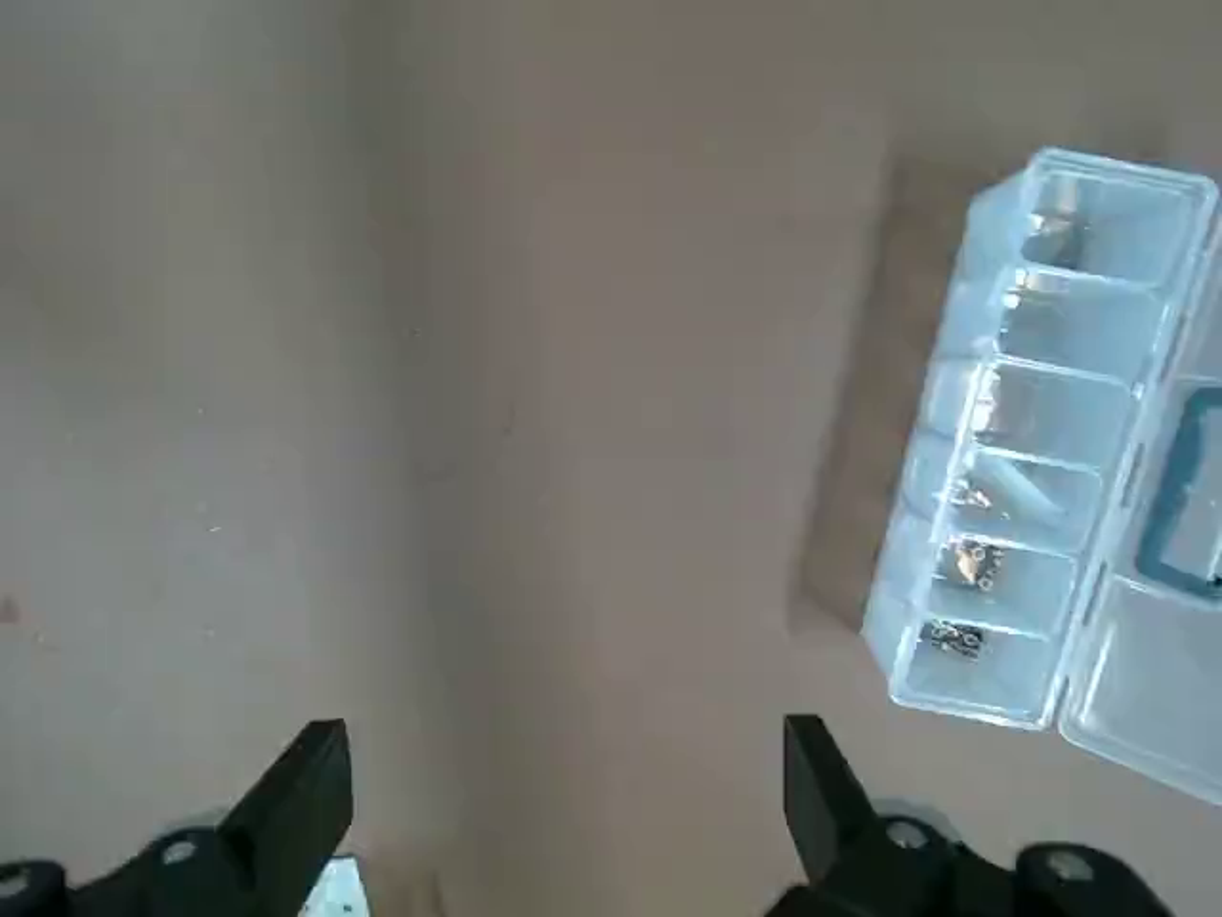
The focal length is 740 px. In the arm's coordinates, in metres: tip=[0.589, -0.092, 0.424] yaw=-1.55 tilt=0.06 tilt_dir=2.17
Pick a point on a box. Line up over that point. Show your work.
Box: pixel (1043, 526)
Going straight down, the gripper lands at: (629, 453)
Offset right in the image ≈ 0.265 m
Offset up in the image ≈ -0.035 m
Image right, in the arm's axes = (cos(yaw), sin(yaw)) = (cos(-1.55), sin(-1.55)) = (0.021, -1.000)
Image up, in the arm's axes = (-sin(yaw), cos(yaw)) = (1.000, 0.021)
Move = offset right × image right + offset up × image up = 0.265 × (0.021, -1.000) + (-0.035) × (1.000, 0.021) = (-0.029, -0.266) m
Goal = tip + move = (0.589, -0.092) + (-0.029, -0.266) = (0.560, -0.358) m
Length of the move = √((-0.029)² + (-0.266)²) = 0.268 m
Lined up before moving (within 0.02 m)? 0.268 ≥ 0.02, so no
